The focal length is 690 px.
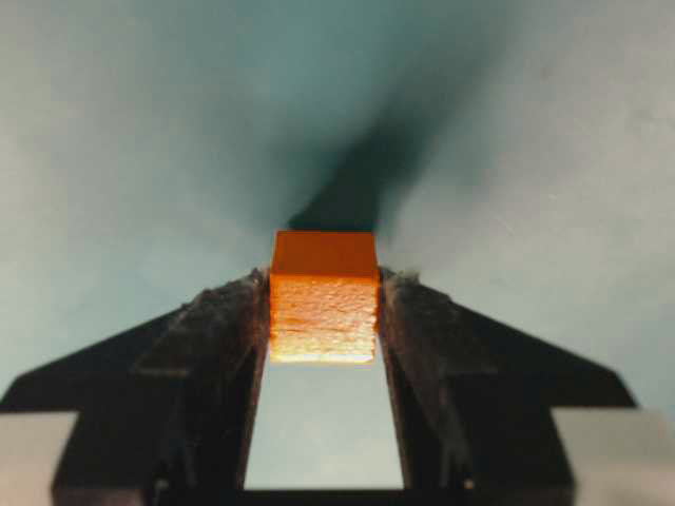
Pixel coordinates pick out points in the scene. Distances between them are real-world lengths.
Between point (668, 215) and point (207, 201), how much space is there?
119 millimetres

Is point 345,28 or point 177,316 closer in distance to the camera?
point 177,316

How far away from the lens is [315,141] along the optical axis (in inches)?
6.60

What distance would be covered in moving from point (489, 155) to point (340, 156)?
3.7 cm

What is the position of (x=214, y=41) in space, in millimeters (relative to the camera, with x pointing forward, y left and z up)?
(156, 27, 50)

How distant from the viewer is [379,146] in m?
0.168

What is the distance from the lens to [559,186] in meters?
0.173

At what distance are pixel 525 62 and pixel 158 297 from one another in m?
0.112

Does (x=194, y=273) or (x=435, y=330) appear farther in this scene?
(x=194, y=273)

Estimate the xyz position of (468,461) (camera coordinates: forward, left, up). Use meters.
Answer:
(0.078, -0.016, -0.023)

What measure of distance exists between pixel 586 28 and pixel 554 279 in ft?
0.215

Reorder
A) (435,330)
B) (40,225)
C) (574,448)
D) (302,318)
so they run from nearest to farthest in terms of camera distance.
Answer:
(574,448)
(435,330)
(302,318)
(40,225)

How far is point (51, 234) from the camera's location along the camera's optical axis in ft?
0.587

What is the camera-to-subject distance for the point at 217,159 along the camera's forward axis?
0.557 ft

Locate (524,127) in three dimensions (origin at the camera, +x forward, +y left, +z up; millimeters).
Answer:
(166, -46, 33)

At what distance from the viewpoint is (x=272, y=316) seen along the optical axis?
0.150 meters

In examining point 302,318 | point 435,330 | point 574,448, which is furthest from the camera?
point 302,318

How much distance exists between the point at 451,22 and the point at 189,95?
6.3 centimetres

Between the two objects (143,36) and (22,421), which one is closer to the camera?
(22,421)

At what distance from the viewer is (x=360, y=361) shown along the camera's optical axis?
156 millimetres

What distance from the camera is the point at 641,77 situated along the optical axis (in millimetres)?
161

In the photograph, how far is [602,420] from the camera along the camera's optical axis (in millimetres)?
78
